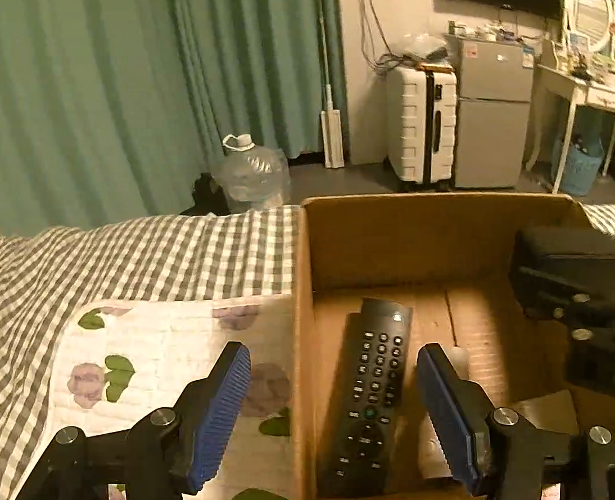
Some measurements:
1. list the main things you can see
An open cardboard box with a remote in it, gripper jaws, checked bedding, a floral quilted mat, green curtains, a clear plastic bottle, a suitcase, a fridge and a white table.
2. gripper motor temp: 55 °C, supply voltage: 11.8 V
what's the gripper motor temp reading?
55 °C
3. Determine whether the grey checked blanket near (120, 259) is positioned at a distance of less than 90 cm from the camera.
Yes.
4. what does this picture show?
Dark gripper jaws with blue pads are over a bed, next to an open cardboard box holding a remote, with a room in the background.
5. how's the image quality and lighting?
Indoor lighting is a bit dim and warm, and the picture is slightly soft but still readable.
